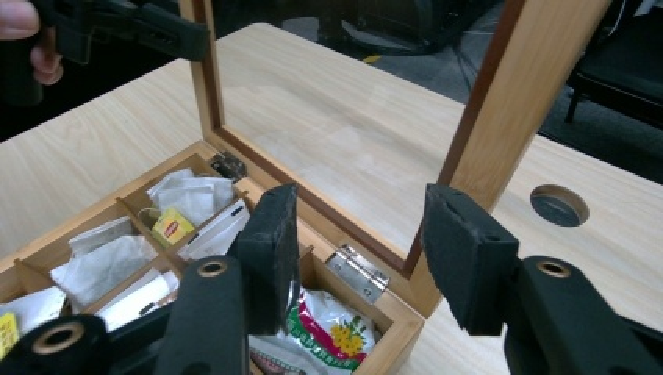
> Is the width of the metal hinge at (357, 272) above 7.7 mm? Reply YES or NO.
YES.
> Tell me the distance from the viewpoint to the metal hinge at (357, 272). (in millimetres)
206 mm.
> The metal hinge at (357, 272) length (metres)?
0.038 m.
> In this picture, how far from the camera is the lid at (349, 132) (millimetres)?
190 mm.
